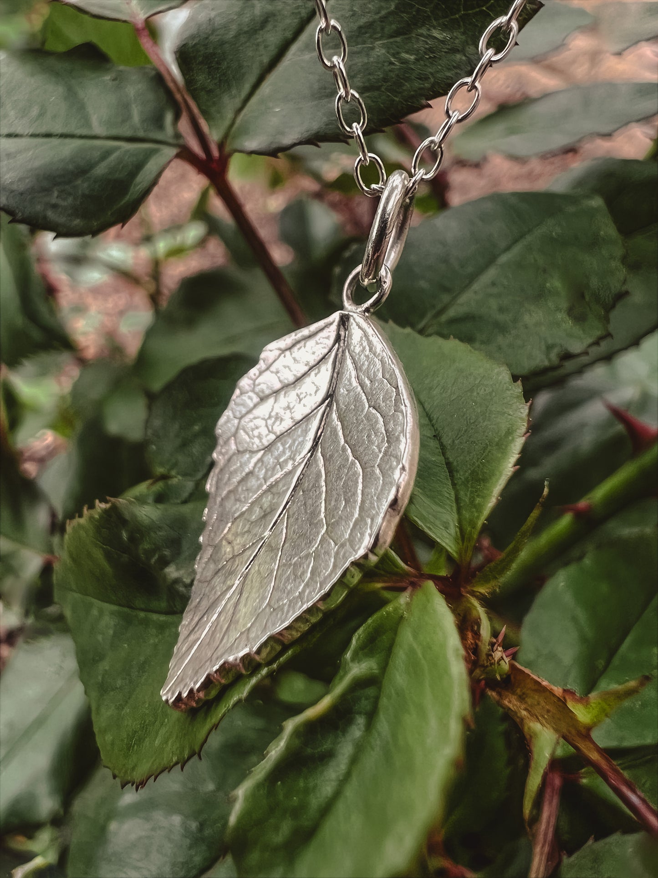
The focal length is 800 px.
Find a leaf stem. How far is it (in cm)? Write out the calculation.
Position in the image: (216, 172)
Opposite edges: (135, 19), (301, 325)
Apparent size = sqrt((301 - 135)^2 + (325 - 19)^2) = 348 px
Actual size ≈ 3.0 cm
Depth = focal length * actual size / apparent size = 800 * 3.0 / 348 = 6.9 cm
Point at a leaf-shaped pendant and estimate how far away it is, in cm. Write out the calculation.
Position in the image: (298, 483)
Opposite edges: (188, 707), (407, 180)
Apparent size = sqrt((407 - 188)^2 + (707 - 180)^2) = 571 px
Actual size ≈ 3.7 cm
Depth = focal length * actual size / apparent size = 800 * 3.7 / 571 = 5.2 cm
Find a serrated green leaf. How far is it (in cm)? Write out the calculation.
Position in the image: (134, 613)
Opposite edges: (126, 500), (163, 769)
Apparent size = sqrt((163 - 126)^2 + (769 - 500)^2) = 272 px
Actual size ≈ 2.0 cm
Depth = focal length * actual size / apparent size = 800 * 2.0 / 272 = 5.9 cm
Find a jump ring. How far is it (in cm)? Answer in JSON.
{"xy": [373, 300], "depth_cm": 6.2}
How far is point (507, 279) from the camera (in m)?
0.067
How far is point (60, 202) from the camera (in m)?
0.063
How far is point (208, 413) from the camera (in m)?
0.072
